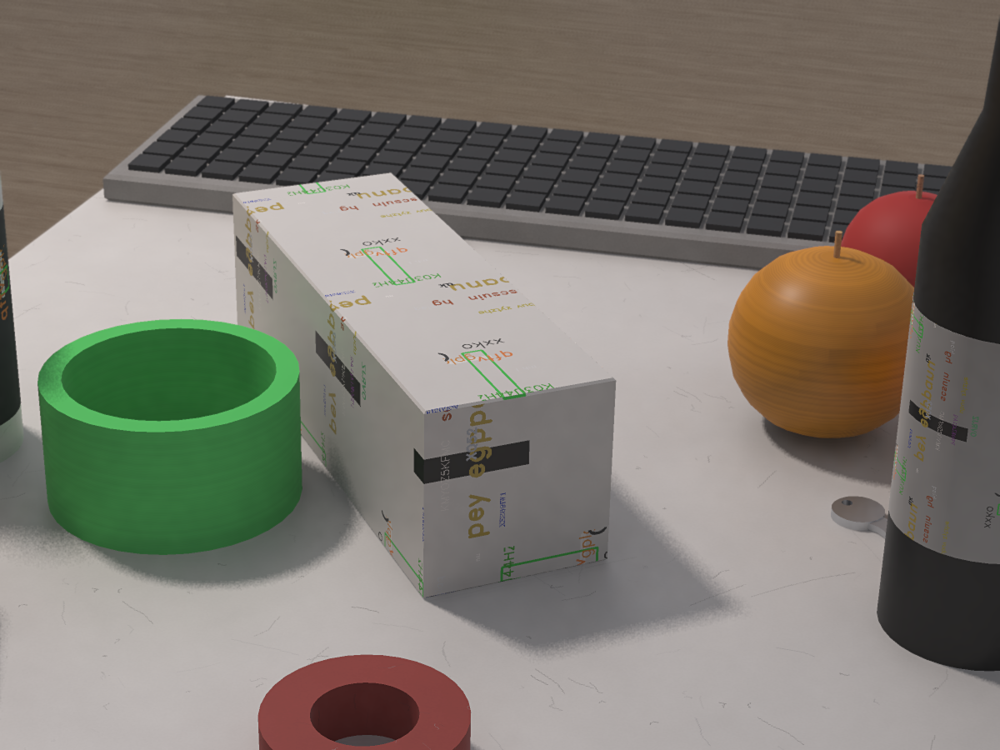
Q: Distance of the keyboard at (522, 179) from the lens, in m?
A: I'd estimate 1.018 m.
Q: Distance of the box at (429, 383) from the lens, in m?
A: I'd estimate 0.692 m.
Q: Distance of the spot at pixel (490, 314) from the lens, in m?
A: I'd estimate 0.743 m.
